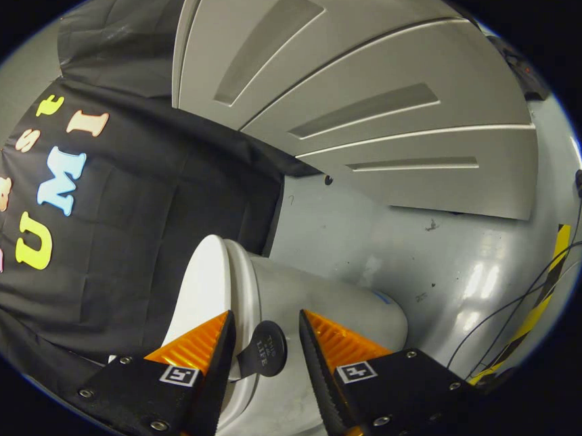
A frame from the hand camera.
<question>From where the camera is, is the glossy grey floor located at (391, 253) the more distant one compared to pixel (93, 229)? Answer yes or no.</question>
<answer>No.</answer>
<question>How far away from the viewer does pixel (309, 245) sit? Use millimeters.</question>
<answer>~815 mm.</answer>
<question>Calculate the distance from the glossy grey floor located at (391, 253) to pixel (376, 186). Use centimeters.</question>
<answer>~24.0 cm.</answer>
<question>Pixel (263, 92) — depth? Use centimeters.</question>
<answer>~18.5 cm.</answer>
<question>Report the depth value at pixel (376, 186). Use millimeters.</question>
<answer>~395 mm.</answer>
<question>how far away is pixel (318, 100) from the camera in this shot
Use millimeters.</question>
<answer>~177 mm.</answer>
